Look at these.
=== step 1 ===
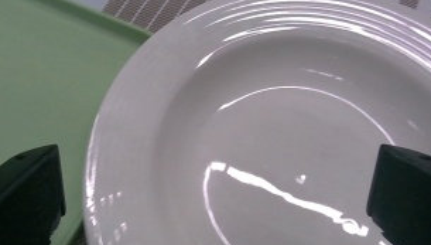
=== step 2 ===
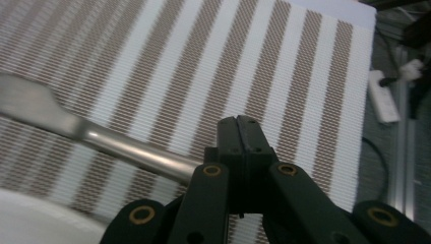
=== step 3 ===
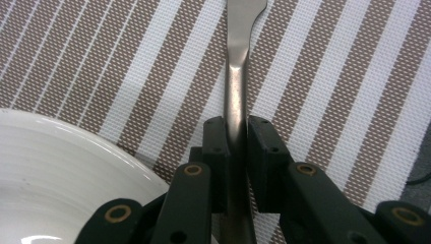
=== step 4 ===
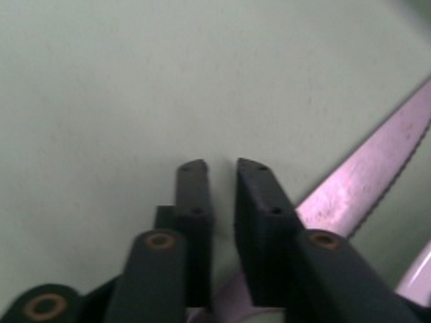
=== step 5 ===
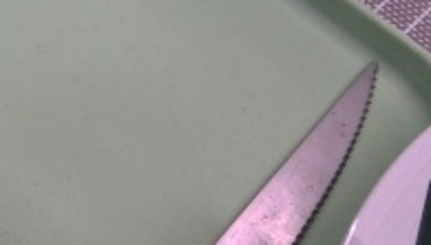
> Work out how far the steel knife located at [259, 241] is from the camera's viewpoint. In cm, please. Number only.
15
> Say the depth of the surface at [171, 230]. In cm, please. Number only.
15
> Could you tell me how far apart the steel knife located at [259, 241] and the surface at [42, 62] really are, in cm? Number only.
10
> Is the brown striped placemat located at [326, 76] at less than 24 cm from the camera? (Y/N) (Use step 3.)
Y
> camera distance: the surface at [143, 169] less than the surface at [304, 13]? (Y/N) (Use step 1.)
Y
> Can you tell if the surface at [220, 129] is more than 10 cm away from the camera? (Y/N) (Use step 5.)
Y
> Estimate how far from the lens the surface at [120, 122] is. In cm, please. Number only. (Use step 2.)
12
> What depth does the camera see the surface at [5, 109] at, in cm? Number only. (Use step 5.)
16
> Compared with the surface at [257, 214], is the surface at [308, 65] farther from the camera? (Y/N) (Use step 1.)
Y
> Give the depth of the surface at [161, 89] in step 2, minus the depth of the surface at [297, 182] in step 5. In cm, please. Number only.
-4
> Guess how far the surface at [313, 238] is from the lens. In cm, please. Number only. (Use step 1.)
15
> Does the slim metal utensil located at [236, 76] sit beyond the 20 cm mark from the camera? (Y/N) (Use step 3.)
N
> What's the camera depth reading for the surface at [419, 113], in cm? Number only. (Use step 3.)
11
